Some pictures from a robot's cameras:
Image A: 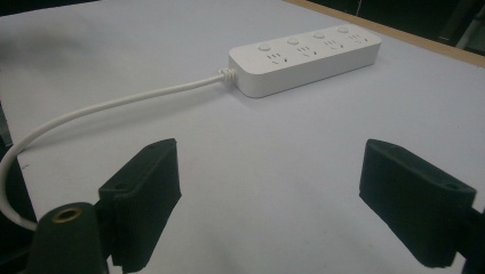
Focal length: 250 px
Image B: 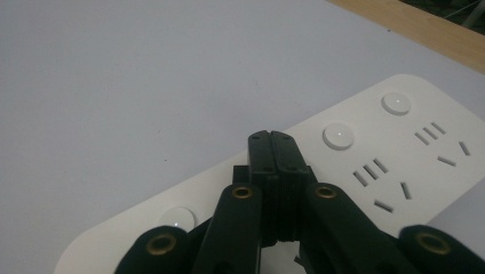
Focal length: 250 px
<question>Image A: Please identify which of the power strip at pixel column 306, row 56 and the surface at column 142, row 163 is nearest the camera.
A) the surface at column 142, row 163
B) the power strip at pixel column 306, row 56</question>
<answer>A) the surface at column 142, row 163</answer>
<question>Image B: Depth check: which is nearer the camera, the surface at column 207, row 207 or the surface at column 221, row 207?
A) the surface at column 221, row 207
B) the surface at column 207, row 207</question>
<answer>A) the surface at column 221, row 207</answer>
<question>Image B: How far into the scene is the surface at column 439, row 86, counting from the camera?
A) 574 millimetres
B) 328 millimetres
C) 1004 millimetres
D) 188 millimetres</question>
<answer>D) 188 millimetres</answer>
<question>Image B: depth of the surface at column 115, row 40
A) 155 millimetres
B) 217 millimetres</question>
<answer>B) 217 millimetres</answer>
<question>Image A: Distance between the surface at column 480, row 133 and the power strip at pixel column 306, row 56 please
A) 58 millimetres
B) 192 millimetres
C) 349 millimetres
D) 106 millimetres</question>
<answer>B) 192 millimetres</answer>
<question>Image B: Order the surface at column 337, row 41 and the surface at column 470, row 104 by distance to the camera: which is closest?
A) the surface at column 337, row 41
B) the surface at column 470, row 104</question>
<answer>B) the surface at column 470, row 104</answer>
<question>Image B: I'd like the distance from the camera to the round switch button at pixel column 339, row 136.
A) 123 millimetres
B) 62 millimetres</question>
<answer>A) 123 millimetres</answer>
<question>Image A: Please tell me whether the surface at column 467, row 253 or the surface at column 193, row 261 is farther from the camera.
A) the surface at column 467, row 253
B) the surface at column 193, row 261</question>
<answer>B) the surface at column 193, row 261</answer>
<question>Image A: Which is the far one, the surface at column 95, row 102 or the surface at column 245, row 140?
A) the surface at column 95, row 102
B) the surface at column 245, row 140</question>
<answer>A) the surface at column 95, row 102</answer>
